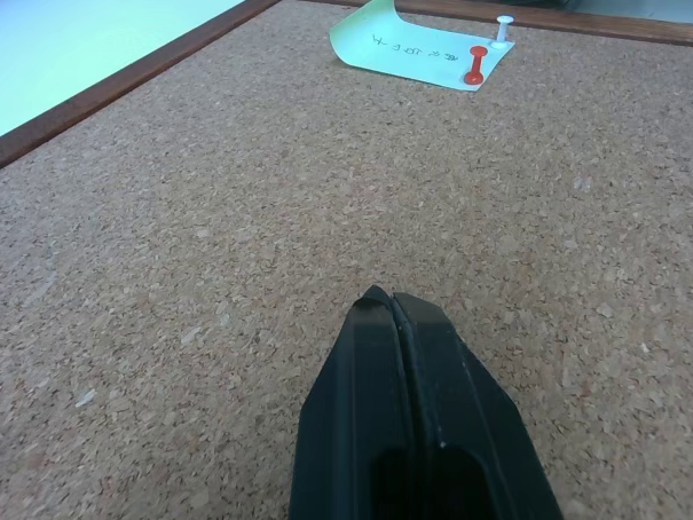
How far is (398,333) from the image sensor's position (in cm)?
8.1

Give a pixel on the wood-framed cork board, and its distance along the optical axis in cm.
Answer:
[214,255], 12.8 cm

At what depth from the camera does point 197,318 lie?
11.4 centimetres

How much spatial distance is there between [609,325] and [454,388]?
5.6 centimetres

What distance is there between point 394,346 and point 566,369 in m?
0.044

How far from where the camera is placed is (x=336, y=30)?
20.6cm

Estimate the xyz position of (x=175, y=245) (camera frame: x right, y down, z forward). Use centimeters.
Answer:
(-5.0, -0.4, 13.3)

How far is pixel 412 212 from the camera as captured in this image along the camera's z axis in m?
0.133

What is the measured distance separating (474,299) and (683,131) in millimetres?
104

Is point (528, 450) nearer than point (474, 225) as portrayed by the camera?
Yes

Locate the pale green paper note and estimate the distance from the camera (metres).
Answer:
[417, 55], 0.200 metres

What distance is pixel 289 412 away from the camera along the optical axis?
0.095 m

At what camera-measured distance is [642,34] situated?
193mm

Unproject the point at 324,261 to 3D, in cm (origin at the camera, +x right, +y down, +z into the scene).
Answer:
(-0.6, 0.1, 12.3)

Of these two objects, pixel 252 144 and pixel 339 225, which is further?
pixel 252 144

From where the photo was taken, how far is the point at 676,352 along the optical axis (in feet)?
0.313

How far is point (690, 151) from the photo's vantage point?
0.461 ft

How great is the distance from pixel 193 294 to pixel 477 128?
0.111m

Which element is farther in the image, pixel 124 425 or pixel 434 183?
pixel 434 183
